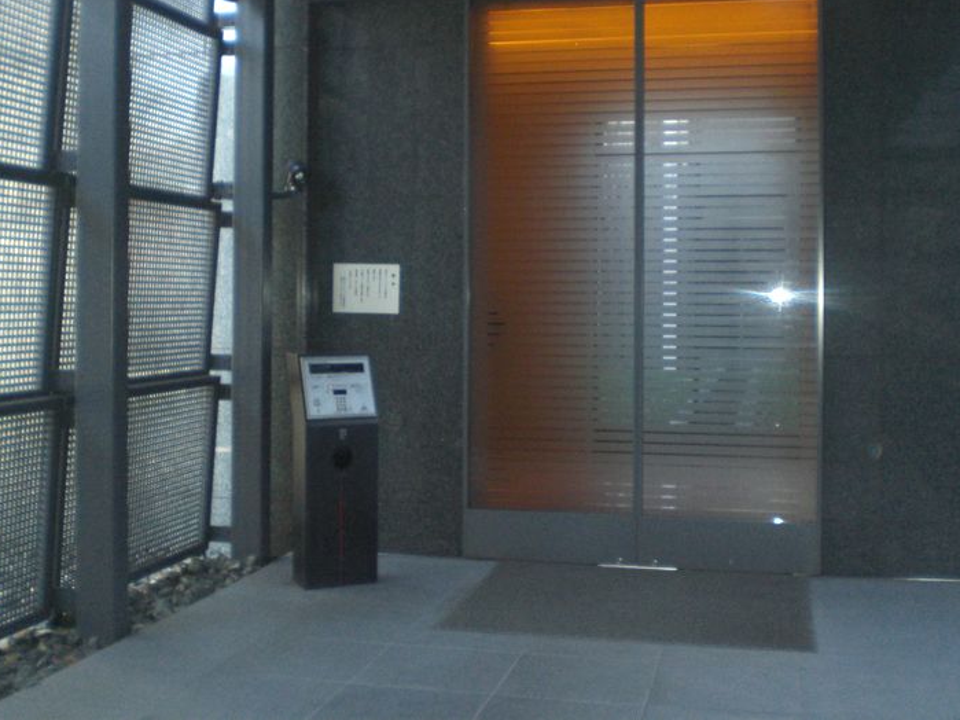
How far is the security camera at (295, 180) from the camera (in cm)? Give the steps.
Opposite edges: (295, 162), (295, 194)
True span: about 18.2 cm
Span in pixels = 194 - 162 = 32 px
Focal length: about 1200 px
Distance from the camera = focal length * true span / span in pixels = 1200 * 18.2 / 32 = 682.5 cm
